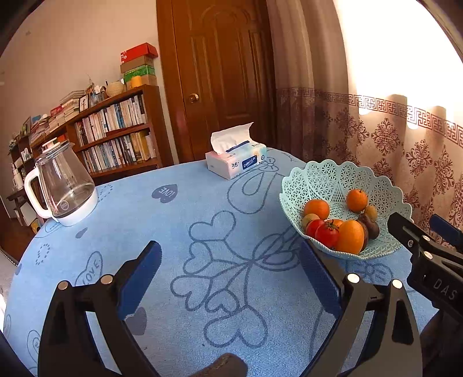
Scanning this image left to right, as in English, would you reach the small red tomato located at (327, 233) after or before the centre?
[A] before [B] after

B

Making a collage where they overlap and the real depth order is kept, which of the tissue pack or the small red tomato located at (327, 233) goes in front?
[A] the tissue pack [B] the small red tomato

B

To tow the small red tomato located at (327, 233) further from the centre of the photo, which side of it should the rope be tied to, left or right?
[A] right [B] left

A

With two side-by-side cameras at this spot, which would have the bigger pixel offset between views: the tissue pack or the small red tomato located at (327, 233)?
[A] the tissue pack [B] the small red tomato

B

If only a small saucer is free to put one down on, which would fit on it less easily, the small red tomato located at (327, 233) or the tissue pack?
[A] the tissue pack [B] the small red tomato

A

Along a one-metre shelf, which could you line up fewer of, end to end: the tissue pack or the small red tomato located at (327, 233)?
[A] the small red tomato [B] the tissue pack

B

